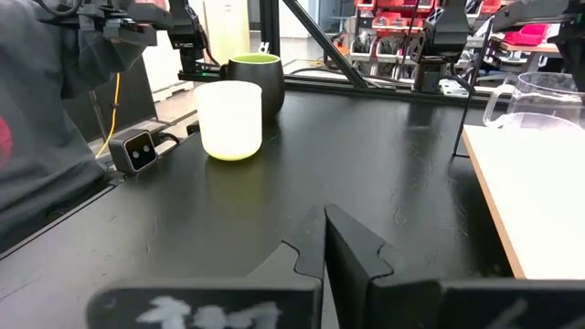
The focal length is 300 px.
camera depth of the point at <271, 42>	67.2 cm
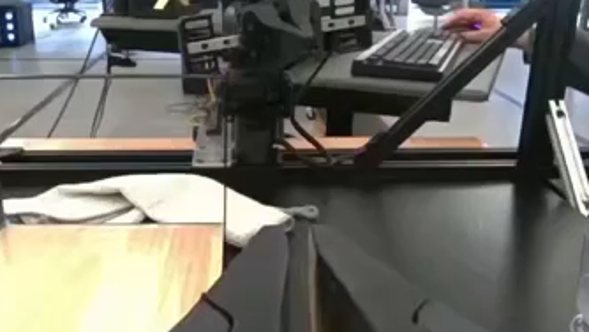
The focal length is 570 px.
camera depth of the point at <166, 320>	38.0 cm
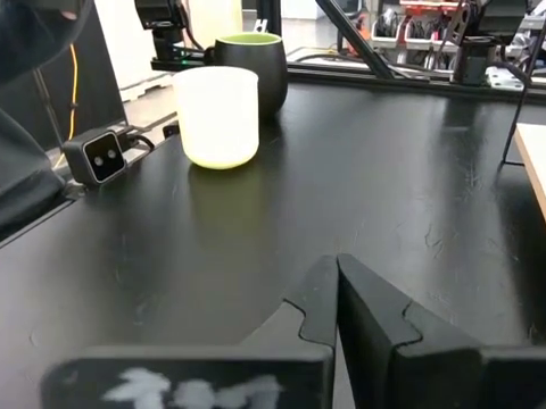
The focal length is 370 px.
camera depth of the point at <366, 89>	61.9 cm
